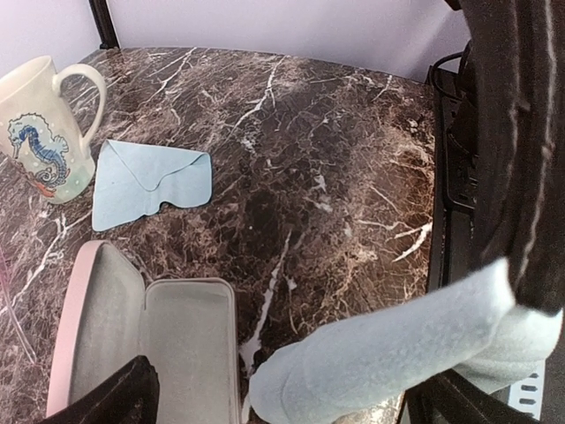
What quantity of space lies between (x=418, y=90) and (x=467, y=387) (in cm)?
41.8

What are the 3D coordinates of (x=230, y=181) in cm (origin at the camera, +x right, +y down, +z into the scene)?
(-4.1, -3.0, 28.3)

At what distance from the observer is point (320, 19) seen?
44.0 cm

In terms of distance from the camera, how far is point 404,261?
0.23m

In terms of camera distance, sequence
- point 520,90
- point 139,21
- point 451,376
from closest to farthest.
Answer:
point 520,90
point 451,376
point 139,21

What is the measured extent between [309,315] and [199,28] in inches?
23.19

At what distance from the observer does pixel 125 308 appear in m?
0.19

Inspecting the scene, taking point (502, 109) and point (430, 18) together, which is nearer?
point (502, 109)

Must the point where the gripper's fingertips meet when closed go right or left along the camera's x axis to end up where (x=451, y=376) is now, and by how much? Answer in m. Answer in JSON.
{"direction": "right", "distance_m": 0.048}

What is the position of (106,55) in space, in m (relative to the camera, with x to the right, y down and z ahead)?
(-0.363, -0.340, 0.523)

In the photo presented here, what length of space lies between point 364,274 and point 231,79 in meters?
0.32

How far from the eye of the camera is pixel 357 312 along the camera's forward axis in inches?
8.09

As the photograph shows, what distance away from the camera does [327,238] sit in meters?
0.24

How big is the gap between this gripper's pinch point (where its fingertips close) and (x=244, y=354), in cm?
10.9

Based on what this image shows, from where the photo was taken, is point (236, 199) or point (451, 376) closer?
point (451, 376)

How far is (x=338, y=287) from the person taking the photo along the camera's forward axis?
0.22 m

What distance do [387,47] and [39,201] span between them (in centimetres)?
55.7

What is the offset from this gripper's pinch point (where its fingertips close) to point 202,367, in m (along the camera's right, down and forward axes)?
(-0.051, 0.050, 0.091)

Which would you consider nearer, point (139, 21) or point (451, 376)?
point (451, 376)

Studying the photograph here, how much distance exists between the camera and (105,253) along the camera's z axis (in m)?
0.16

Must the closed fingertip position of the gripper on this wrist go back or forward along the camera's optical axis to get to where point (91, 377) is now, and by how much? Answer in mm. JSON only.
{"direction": "forward", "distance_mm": 33}

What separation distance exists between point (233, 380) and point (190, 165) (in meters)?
0.20

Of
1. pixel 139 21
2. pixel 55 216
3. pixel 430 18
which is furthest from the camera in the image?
pixel 139 21

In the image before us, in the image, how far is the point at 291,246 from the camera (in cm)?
24.0

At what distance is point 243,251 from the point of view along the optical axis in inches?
9.41

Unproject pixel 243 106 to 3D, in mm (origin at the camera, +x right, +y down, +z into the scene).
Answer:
(-39, -131, 357)

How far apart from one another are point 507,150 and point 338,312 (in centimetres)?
19.5
